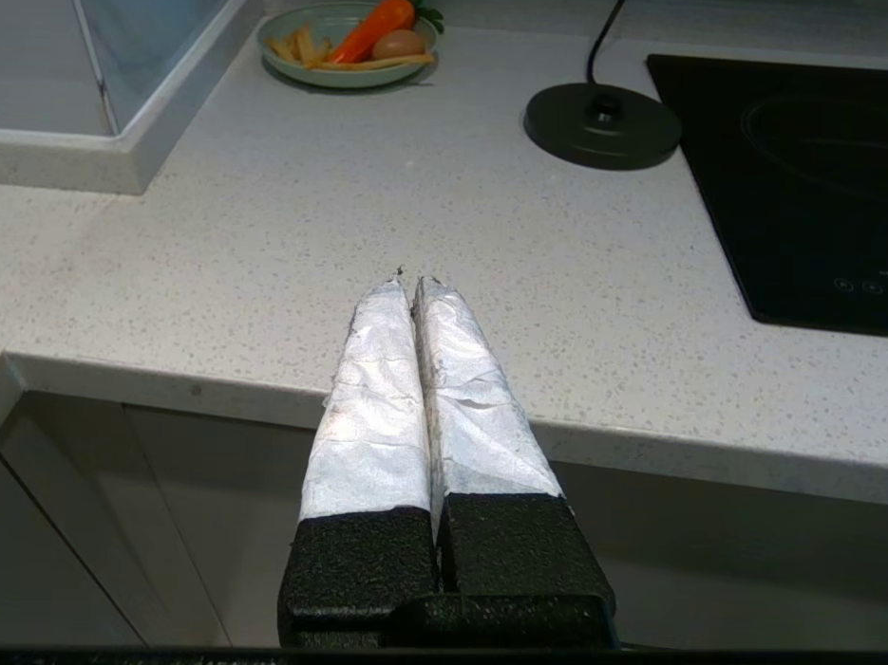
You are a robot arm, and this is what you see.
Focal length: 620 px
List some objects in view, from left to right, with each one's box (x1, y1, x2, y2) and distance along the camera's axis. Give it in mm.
- green plate: [257, 3, 438, 89], 727 mm
- french fry: [295, 24, 321, 69], 660 mm
- brown egg: [372, 29, 425, 60], 643 mm

